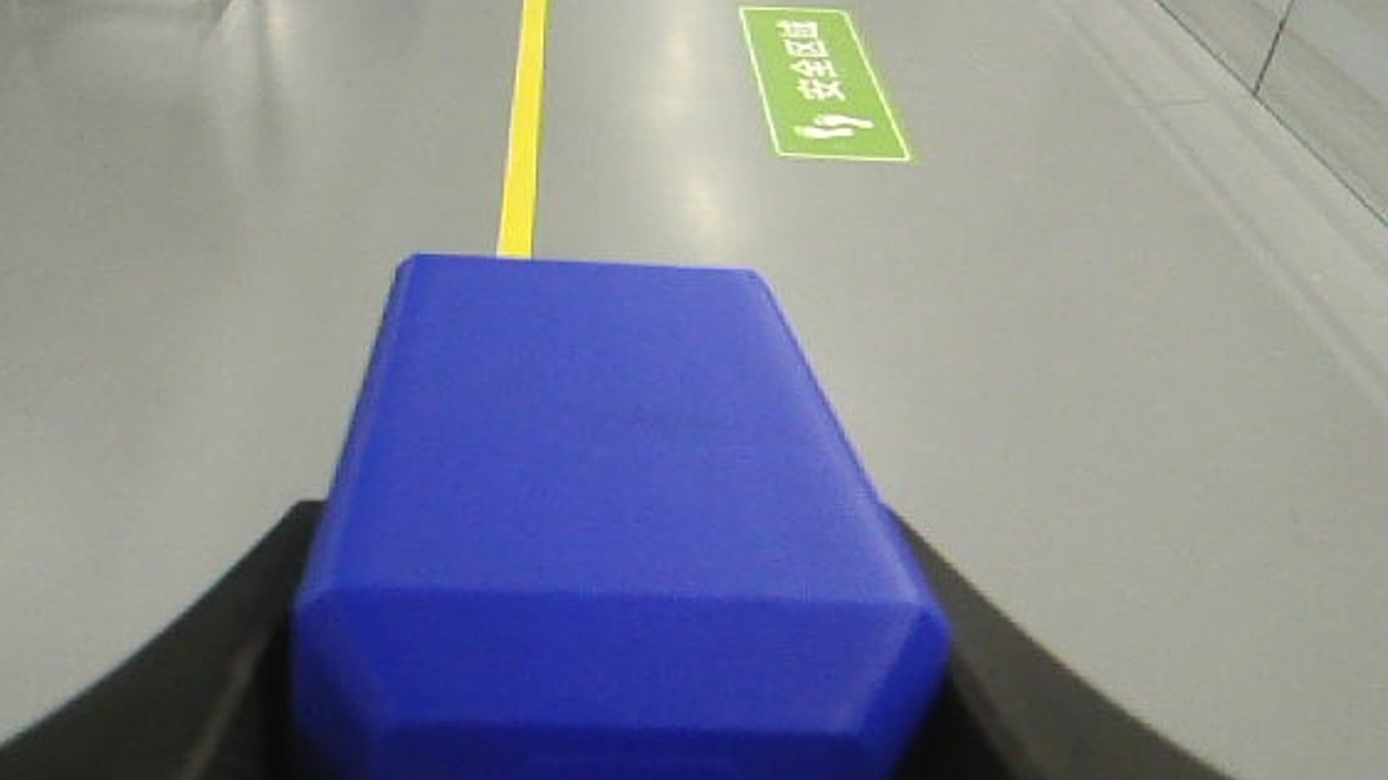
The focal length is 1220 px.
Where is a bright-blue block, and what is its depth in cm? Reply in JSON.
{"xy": [598, 403], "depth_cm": 11.4}
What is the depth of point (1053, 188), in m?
2.31
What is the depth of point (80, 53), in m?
2.54
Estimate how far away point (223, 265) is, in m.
1.93
